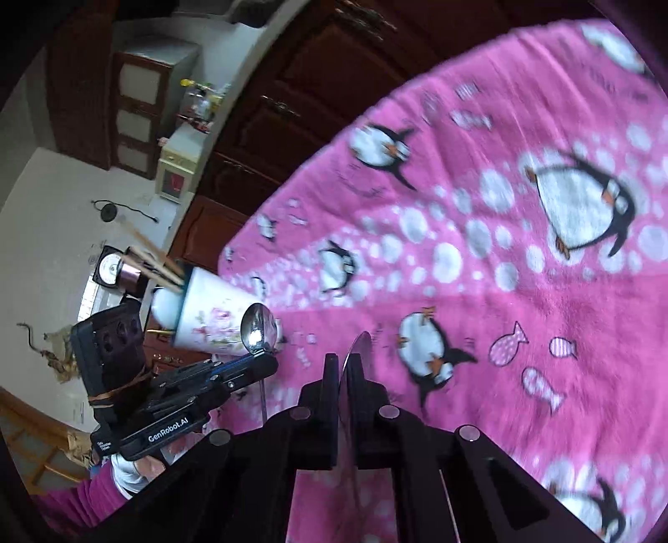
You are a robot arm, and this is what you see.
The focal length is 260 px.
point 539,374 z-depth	3 in.
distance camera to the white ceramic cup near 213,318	12 in.
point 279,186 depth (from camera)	44 in.
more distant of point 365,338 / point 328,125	Point 328,125.
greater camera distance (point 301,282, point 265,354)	Point 301,282.
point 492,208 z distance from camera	4 in.
